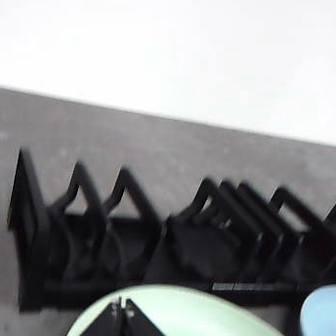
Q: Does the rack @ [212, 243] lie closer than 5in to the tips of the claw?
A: nope
